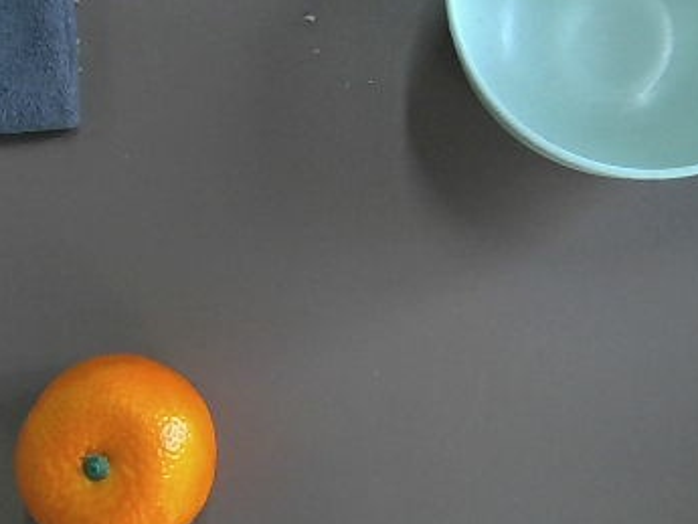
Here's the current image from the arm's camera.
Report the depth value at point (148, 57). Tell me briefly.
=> Around 378 mm.
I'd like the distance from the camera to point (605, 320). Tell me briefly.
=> Roughly 370 mm.
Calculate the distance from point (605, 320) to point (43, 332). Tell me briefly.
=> The distance is about 221 mm.
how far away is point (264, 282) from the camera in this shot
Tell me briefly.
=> Around 369 mm.
